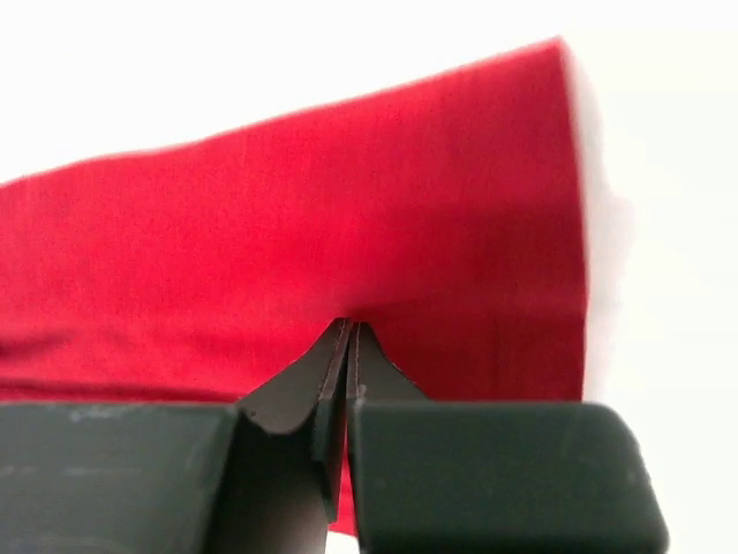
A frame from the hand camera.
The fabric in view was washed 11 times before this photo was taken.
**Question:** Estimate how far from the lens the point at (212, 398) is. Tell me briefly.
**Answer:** I'd estimate 171 millimetres.

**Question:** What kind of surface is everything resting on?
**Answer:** It is a plain, bright white surface.

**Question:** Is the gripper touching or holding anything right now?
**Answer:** The tips of its jaws appear to be at the red fabric, either touching it or pinching it.

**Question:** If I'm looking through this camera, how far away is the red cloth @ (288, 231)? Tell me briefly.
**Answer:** About 137 millimetres.

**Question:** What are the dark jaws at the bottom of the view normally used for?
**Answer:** They are used for gripping and picking things up.

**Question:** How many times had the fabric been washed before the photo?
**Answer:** 11 times

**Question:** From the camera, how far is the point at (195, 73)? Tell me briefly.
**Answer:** Roughly 131 millimetres from the viewpoint.

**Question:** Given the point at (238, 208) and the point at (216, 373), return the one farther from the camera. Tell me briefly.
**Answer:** The point at (216, 373) sits farther back.

